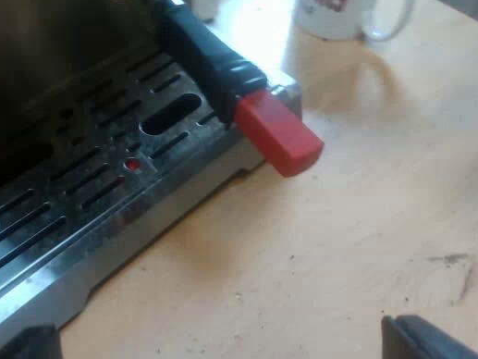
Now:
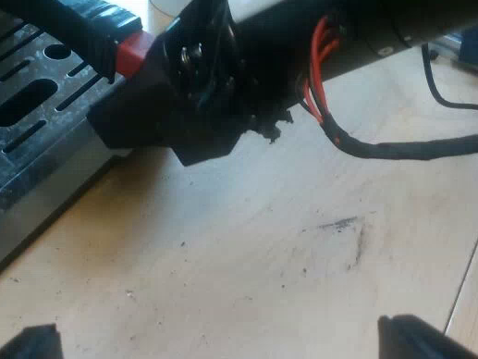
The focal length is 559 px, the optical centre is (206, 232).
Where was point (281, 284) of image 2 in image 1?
[381, 309]
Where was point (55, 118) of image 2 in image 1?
[195, 131]
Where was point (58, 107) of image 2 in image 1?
[200, 121]
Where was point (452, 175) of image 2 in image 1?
out of view
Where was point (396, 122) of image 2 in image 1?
out of view
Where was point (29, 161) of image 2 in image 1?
[169, 168]
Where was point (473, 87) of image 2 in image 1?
out of view
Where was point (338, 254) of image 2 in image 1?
[443, 289]
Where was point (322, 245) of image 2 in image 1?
[427, 278]
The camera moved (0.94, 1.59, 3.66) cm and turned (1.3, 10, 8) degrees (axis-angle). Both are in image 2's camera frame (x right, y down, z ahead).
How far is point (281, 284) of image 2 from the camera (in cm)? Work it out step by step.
Match in image 1: (381, 309)
Lens distortion: small
Corrected for the turn = (381, 309) rotated by (-1.3, -10, -8) degrees = (288, 301)
Shift in y = 301 - 284 = 17 px
Pixels from centre = 301 - 232 = 69 px
Depth = (focal length * move down - pixels from centre * move ahead) / shift = (559 * 1.59 - 69 * 3.66) / 17 = (888.81 - 252.54) / 17 = 636.27 / 17 = 37.4 cm
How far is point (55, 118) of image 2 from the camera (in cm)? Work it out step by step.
Match in image 1: (195, 131)
Lens distortion: small
Corrected for the turn = (195, 131) rotated by (-1.3, -10, -8) degrees = (83, 151)
Shift in y = 151 - 118 = 33 px
Pixels from centre = 151 - 232 = -81 px
Depth = (focal length * move down - pixels from centre * move ahead) / shift = (559 * 1.59 - (-81) * 3.66) / 33 = (888.81 - (-296.46)) / 33 = 1185.27 / 33 = 35.9 cm
